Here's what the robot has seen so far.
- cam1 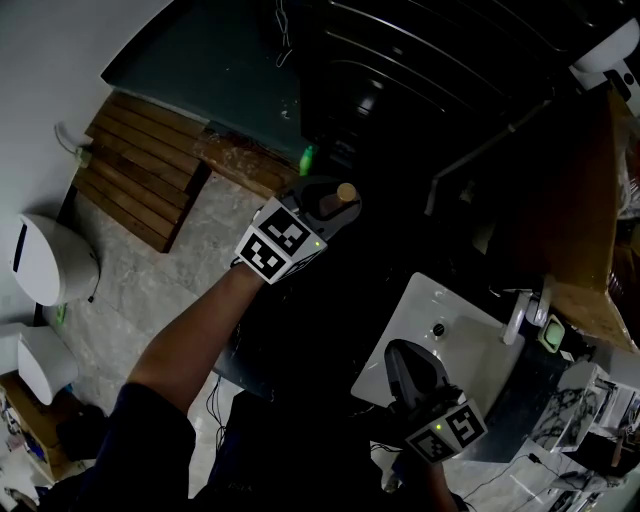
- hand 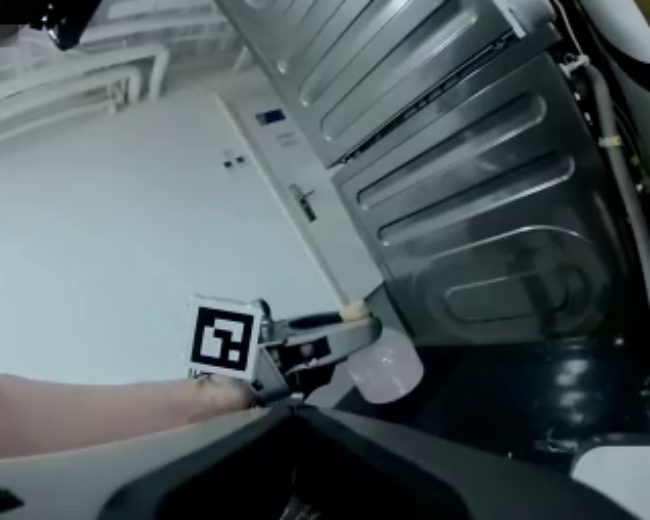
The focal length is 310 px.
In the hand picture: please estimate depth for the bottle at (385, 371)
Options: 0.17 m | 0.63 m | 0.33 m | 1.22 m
0.33 m

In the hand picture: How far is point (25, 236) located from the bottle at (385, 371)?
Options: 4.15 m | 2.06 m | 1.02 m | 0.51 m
2.06 m

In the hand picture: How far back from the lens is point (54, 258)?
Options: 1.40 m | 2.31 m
1.40 m

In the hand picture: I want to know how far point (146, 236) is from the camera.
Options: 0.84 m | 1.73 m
1.73 m

